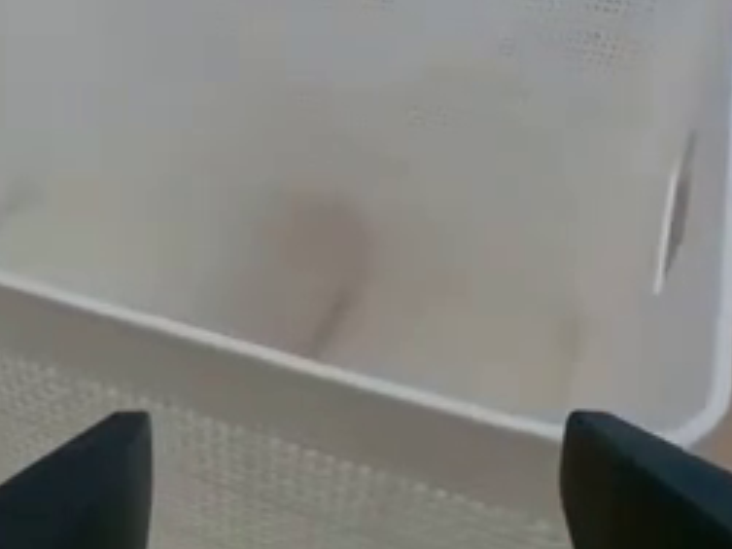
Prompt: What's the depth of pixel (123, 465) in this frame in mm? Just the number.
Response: 88

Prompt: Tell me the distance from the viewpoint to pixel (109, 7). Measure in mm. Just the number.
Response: 473

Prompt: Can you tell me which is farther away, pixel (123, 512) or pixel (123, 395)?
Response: pixel (123, 395)

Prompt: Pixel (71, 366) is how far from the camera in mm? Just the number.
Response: 195

